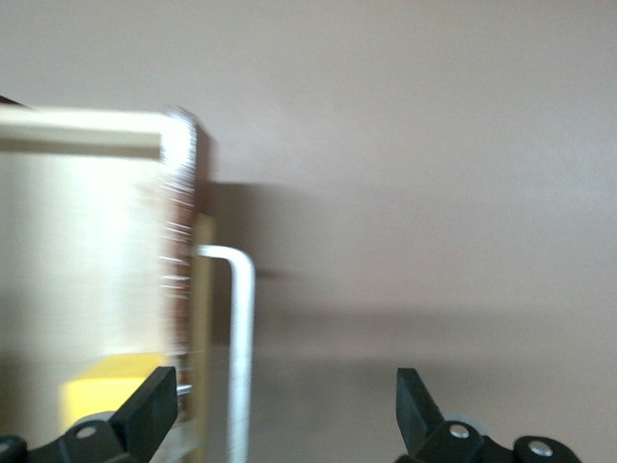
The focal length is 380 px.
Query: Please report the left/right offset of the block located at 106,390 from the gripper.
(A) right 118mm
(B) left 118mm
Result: (B) left 118mm
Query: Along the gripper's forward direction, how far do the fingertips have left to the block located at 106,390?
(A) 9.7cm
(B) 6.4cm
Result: (B) 6.4cm
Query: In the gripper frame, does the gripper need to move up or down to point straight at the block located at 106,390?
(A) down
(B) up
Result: (A) down
